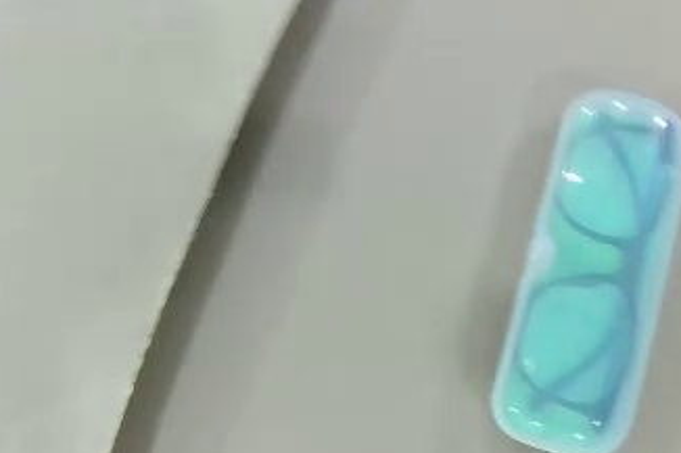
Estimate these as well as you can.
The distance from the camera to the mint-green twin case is 12.3 inches.
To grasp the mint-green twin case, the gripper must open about 2.4 inches.
